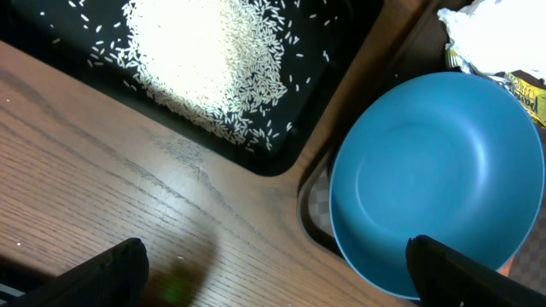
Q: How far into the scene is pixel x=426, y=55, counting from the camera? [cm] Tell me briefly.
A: From the lens, pixel x=426, y=55 is about 26.4 cm away.
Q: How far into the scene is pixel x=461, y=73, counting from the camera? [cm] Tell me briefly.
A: From the lens, pixel x=461, y=73 is about 22.2 cm away.
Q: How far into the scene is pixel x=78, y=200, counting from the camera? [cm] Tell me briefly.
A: From the lens, pixel x=78, y=200 is about 24.9 cm away.
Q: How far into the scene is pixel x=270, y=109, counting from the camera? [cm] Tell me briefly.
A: From the lens, pixel x=270, y=109 is about 25.4 cm away.
